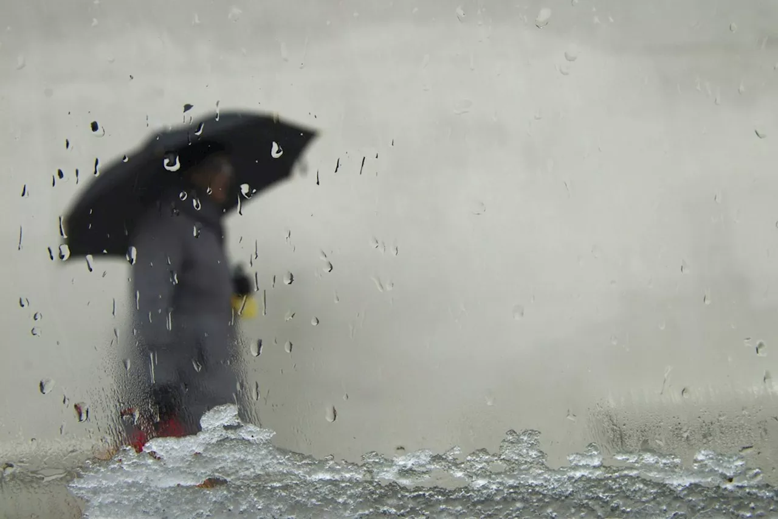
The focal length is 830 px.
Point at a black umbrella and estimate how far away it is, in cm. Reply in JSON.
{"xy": [166, 170], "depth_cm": 339.5}
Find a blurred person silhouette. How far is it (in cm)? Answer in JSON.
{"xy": [186, 302], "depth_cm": 338.0}
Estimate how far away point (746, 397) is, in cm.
343.1
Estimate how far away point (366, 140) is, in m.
3.507
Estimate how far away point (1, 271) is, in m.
3.372
